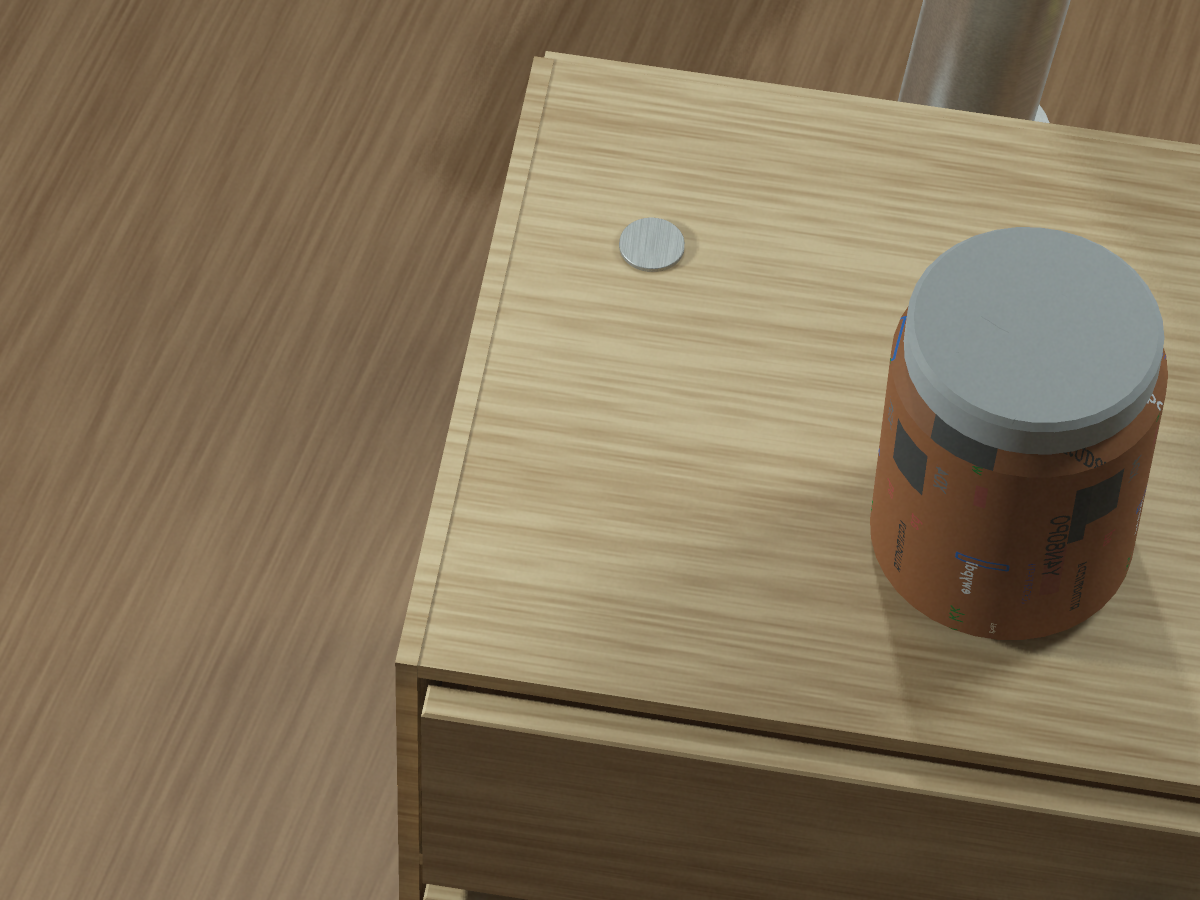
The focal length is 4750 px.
Tell me how far into the scene the coin located at (651, 244) sits, measured from the camera.
Answer:
It's roughly 1.55 m from the lens.
How much distance separates the camera from pixel (756, 655)?
Answer:
It's roughly 1.46 m from the lens.
What depth would a depth sensor at the camera report for the jar located at (1018, 433)?
Answer:
Around 1.38 m.
camera to pixel (949, 333) distance pls
Answer:
Around 1.40 m.
Distance, the jar located at (1018, 433) to the coin located at (651, 244)?
Answer:
Somewhere around 0.21 m.
From where this photo was taken, how far away is pixel (577, 745)?
Answer:
Depth: 1.46 m.
